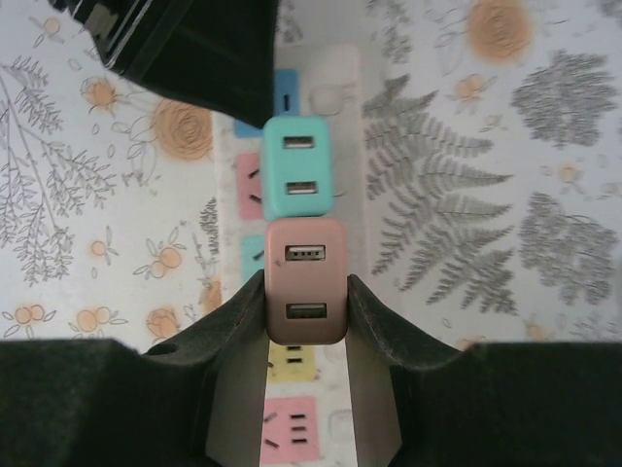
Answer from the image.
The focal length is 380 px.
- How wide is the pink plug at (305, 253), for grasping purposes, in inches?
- 1.0 inches.
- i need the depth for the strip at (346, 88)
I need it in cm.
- 19.6 centimetres.
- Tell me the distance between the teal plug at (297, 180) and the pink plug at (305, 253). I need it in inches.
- 1.7 inches.
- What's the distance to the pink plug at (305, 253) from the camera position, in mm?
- 113 millimetres.
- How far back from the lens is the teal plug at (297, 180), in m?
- 0.148 metres.
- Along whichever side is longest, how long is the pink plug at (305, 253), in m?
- 0.039 metres.
